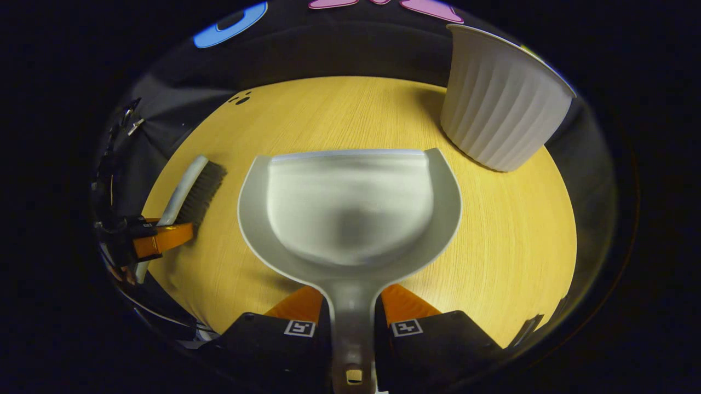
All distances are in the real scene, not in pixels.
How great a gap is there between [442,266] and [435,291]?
0.111 feet

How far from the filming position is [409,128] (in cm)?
27.2

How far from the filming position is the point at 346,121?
0.943 ft

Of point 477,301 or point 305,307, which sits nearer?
point 305,307

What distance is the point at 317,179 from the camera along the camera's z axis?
18.2 cm

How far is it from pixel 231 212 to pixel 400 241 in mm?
227

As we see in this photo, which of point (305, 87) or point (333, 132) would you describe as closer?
point (333, 132)

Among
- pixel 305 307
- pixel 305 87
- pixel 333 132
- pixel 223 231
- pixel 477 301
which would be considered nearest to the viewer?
pixel 305 307

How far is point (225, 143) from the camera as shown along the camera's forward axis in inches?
11.61

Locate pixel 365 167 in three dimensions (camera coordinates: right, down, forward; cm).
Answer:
(1.4, -4.0, 18.0)

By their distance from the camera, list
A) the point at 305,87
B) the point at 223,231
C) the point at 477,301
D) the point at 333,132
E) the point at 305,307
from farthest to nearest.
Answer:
the point at 305,87, the point at 333,132, the point at 223,231, the point at 477,301, the point at 305,307

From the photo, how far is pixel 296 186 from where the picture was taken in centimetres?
18.0

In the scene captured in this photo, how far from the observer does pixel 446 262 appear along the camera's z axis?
0.539ft

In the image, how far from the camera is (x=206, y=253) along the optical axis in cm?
18.0

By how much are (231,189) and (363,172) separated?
8.25 inches

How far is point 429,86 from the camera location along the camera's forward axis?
383 mm

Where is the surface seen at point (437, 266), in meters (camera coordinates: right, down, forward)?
(0.094, 0.081, 0.164)

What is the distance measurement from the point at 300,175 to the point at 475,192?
23.4 centimetres

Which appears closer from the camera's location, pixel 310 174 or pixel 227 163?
pixel 310 174

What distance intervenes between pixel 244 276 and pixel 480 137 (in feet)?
1.25

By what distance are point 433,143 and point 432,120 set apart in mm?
82

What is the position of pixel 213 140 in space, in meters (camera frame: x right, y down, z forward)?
(-0.347, -0.174, 0.311)

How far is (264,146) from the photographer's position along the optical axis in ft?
0.89
